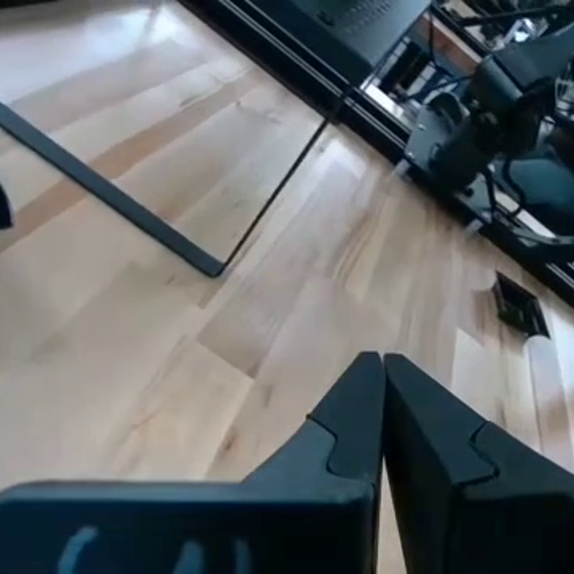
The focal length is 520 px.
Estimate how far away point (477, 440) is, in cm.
6.8
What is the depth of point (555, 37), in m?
0.52
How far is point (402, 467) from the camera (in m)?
0.08
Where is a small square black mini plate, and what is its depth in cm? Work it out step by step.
Pixel: (520, 313)
Endpoints: (493, 292), (546, 325)
Size in pixels = √((546 - 493)² + (325 - 292)²) = 62 px
Real size ≈ 6.4 cm
Distance from the camera = focal length × real size / size in pixels = 520 × 6.4 / 62 = 53.7 cm
